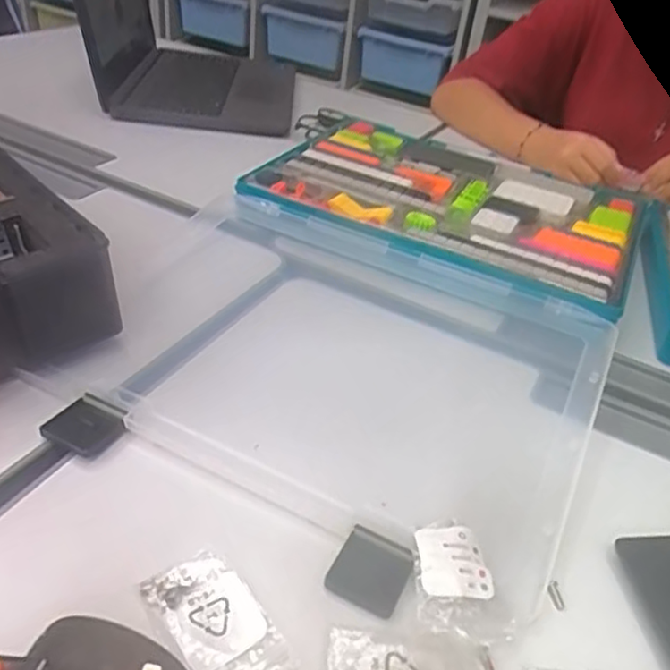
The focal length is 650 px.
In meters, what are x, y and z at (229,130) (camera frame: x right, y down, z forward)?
(-0.134, -0.259, 0.825)

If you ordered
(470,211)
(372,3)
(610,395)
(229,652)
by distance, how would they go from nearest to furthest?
(229,652)
(610,395)
(470,211)
(372,3)

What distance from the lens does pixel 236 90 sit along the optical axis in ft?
3.02

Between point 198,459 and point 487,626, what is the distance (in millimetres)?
180

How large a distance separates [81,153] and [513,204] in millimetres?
452

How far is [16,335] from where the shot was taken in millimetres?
401

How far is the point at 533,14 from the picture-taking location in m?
0.92

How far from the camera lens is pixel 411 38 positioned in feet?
6.41

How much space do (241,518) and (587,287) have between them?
0.34 m

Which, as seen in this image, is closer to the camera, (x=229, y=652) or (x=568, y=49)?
(x=229, y=652)

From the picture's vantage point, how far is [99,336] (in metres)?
0.44

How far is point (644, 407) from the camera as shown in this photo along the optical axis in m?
0.47

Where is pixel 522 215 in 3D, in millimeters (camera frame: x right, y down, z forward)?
(181, -116, 625)

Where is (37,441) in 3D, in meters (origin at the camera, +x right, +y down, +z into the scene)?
(-0.177, 0.063, 0.387)

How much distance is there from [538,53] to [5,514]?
0.90 metres

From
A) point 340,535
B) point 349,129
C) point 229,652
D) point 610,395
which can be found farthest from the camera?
point 349,129

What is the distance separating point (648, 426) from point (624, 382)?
41mm

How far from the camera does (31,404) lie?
407 millimetres

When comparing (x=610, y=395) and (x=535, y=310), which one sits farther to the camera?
(x=535, y=310)

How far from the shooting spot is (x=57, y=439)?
0.39 metres

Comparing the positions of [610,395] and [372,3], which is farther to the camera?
[372,3]

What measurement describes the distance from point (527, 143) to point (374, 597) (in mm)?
654

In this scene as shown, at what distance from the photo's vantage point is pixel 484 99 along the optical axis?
3.088ft
